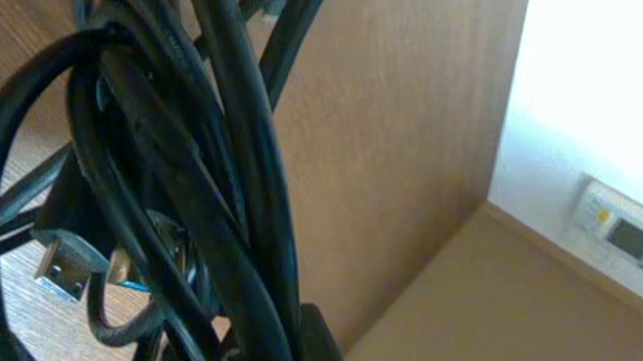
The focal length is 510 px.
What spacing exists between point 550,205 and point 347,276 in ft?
1.309

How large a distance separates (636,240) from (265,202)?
0.822 m

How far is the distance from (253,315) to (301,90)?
296 mm

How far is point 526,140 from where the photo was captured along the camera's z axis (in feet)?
2.510

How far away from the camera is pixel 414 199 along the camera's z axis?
671 mm

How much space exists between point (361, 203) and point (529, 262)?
49.1 cm

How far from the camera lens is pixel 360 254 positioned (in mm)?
641

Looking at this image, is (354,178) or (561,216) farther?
(561,216)

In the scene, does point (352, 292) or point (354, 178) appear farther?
point (352, 292)

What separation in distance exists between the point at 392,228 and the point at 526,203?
339mm

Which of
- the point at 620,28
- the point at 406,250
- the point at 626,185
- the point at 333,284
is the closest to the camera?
the point at 620,28

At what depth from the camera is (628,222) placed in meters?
0.736

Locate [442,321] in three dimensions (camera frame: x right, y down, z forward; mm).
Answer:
(201, 236, 872)

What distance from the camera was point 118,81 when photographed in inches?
3.85

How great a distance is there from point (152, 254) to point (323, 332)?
0.038m

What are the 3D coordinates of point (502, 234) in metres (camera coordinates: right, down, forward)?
(0.330, 0.098, 0.947)

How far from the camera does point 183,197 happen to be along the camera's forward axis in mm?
84

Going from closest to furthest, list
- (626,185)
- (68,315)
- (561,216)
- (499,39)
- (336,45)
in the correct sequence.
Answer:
(68,315)
(336,45)
(499,39)
(626,185)
(561,216)

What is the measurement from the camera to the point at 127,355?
0.387 meters

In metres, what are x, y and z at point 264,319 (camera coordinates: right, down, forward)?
(-0.009, 0.021, 0.077)

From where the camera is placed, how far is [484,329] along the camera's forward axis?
2.812 feet

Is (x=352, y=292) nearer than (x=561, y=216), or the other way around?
(x=352, y=292)

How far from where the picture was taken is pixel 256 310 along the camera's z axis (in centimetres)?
7.7
